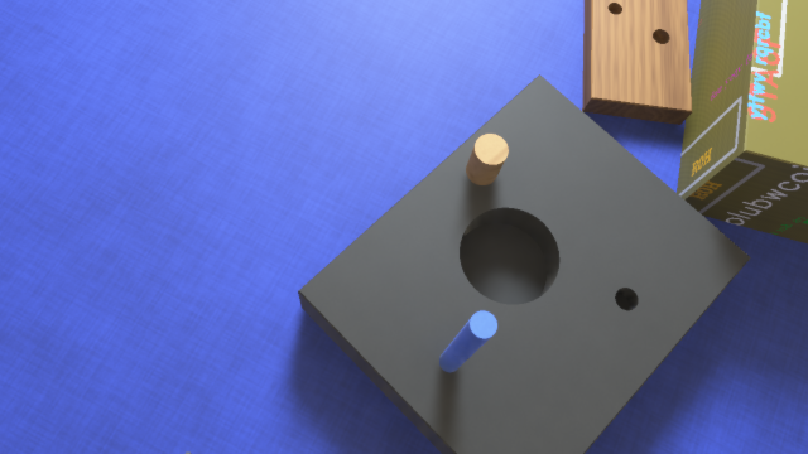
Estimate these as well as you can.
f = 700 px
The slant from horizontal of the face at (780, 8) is 0 degrees.
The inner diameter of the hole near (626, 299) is 0.8 cm.
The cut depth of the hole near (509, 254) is 1.5 cm.
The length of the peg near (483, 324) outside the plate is 5.6 cm.
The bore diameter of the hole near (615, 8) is 0.6 cm.
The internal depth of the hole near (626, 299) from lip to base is 0.8 cm.
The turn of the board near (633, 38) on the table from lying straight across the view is 84 degrees.
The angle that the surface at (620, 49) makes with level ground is 0 degrees.
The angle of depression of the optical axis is 70 degrees.
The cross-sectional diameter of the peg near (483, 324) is 0.7 cm.
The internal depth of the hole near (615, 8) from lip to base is 0.5 cm.
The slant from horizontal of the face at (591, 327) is 0 degrees.
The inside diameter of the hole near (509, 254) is 3.4 cm.
